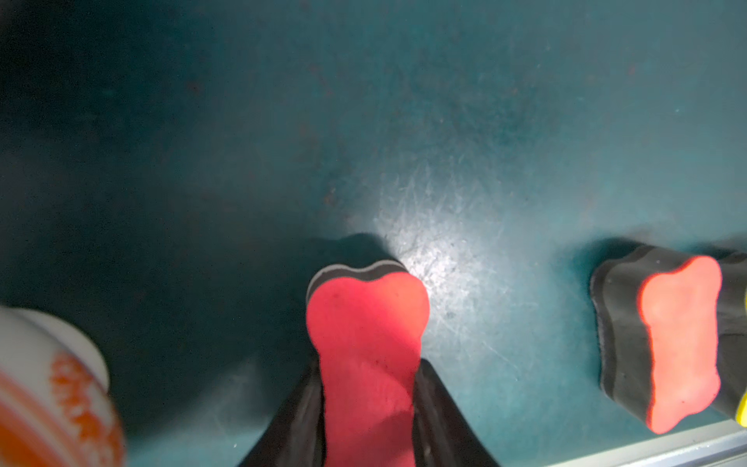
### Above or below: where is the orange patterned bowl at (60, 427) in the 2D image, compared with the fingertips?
below

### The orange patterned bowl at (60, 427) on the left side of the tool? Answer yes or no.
yes

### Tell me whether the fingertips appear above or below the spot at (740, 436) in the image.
above

